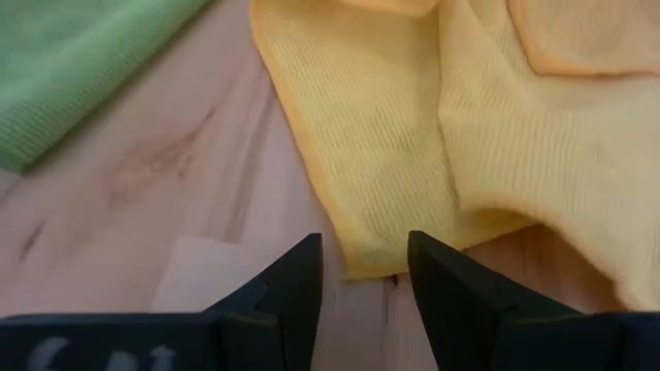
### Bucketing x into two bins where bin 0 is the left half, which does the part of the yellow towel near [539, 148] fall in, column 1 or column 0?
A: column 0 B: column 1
B

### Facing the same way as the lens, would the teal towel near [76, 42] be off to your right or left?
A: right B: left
B

